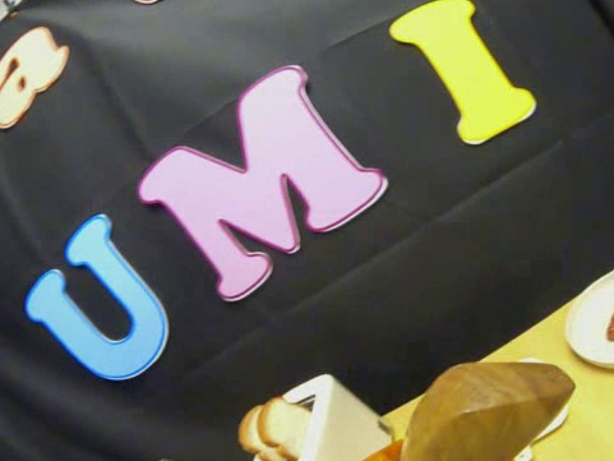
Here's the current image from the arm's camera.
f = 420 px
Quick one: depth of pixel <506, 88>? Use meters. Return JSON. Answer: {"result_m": 0.635}
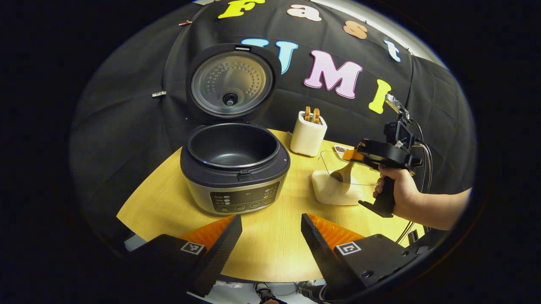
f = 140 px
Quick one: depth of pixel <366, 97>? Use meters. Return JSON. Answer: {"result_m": 0.651}
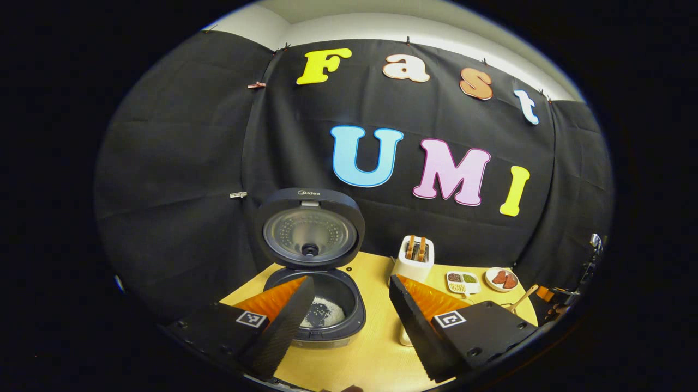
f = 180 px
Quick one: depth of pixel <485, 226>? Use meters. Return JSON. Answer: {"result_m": 0.655}
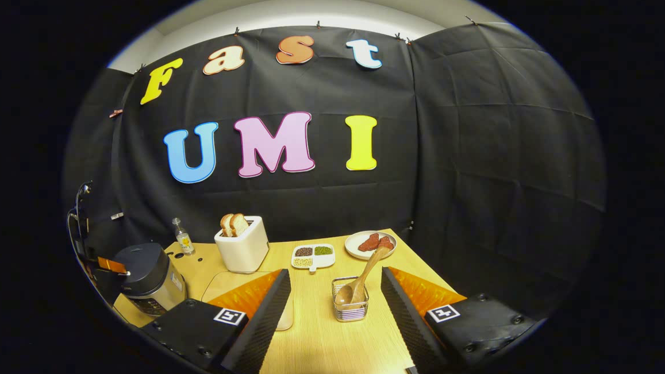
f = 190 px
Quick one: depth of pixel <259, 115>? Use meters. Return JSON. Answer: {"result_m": 0.728}
